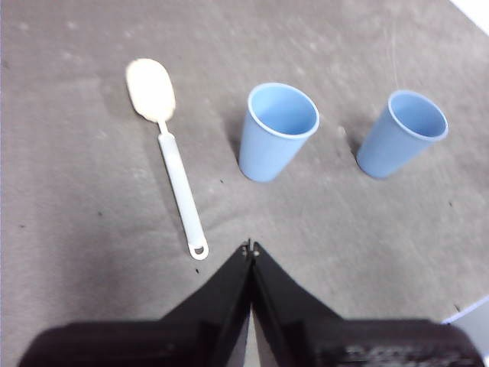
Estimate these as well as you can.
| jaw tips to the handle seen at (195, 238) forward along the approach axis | 22 centimetres |
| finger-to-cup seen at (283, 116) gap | 33 centimetres |
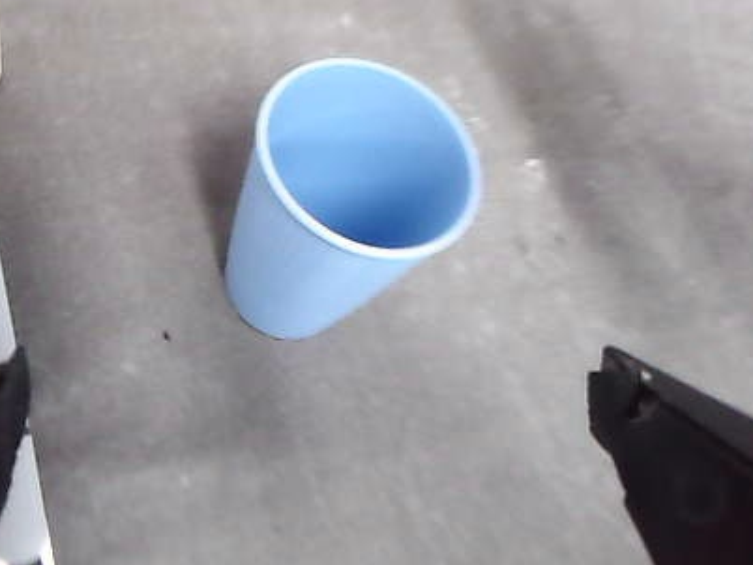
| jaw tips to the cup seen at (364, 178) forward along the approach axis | 23 centimetres |
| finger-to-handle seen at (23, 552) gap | 21 centimetres |
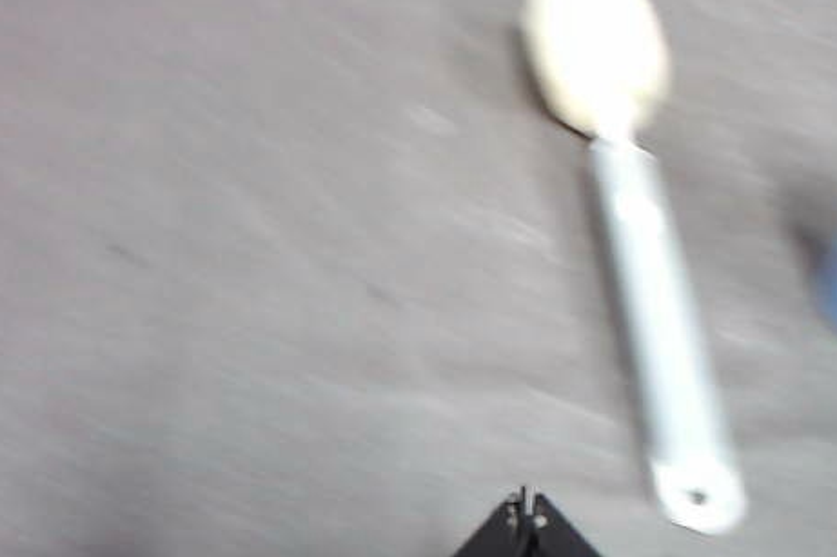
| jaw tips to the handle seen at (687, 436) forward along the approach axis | 10 centimetres |
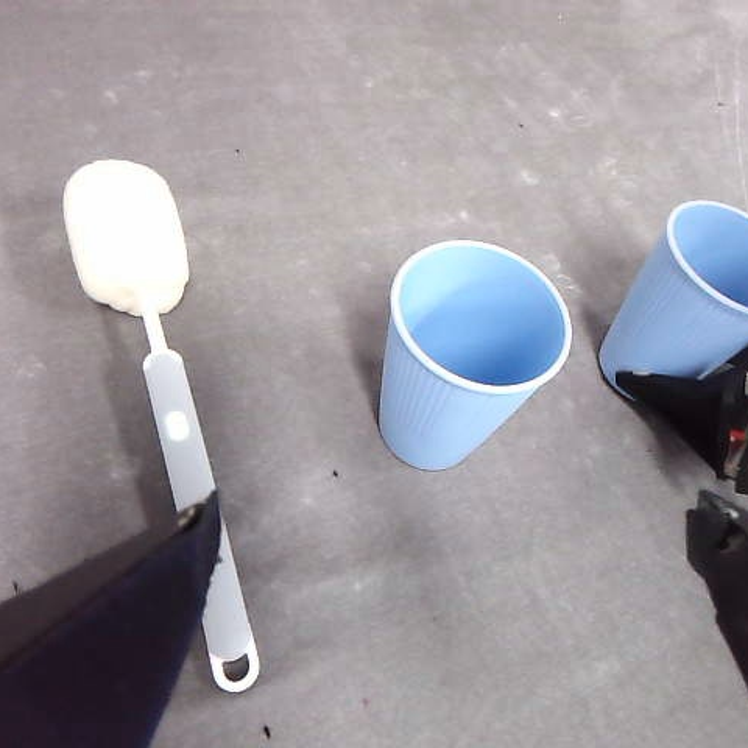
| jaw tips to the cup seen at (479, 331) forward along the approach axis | 25 centimetres |
